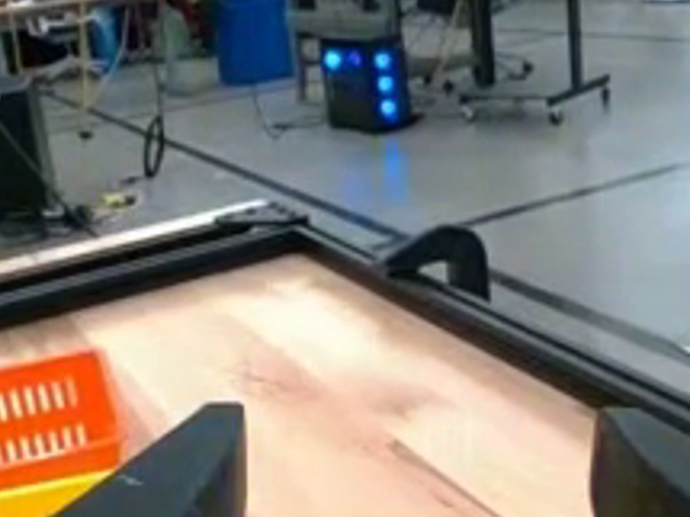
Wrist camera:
- farther from camera (point (8,30) vs point (97,191)): point (8,30)
- depth reading for point (213,191) (meters): 3.79
- depth to point (345,49) (meters): 4.55
- point (97,191) ↔ point (8,30) distance (meters): 1.04
